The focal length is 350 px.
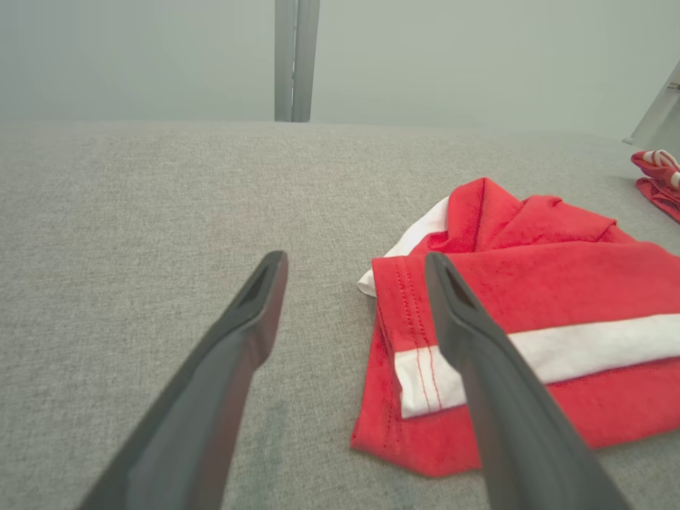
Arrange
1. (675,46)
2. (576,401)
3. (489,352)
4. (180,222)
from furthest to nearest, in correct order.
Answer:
(675,46) → (180,222) → (576,401) → (489,352)

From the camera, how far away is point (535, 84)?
778 millimetres

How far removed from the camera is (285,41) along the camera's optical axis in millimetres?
590

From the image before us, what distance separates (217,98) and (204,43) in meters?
0.09

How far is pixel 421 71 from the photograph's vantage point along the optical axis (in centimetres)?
69.2

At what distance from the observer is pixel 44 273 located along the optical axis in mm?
181

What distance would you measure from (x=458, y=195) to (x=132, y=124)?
31.4 cm

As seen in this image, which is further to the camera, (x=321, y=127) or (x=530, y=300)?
(x=321, y=127)

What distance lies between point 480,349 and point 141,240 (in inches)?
7.97

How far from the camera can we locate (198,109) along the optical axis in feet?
2.04

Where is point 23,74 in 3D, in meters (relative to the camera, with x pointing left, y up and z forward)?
(0.495, 0.282, 0.516)

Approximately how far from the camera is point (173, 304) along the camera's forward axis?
0.585 ft

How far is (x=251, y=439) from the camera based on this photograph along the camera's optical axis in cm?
14.1

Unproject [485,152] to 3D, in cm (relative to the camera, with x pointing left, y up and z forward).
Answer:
(-16.3, 11.4, 37.5)

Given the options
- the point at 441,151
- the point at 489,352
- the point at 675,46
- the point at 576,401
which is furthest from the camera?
the point at 675,46

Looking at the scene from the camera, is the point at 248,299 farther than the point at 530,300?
No

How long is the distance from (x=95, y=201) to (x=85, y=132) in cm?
13.3

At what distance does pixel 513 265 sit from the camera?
6.45 inches

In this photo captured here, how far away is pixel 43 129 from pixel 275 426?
346 mm

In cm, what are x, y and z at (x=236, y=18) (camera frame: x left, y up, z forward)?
(16.6, 38.6, 54.5)

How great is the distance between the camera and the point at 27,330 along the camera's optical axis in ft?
0.52

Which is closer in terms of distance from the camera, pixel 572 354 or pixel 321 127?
pixel 572 354

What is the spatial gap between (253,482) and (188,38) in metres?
0.64
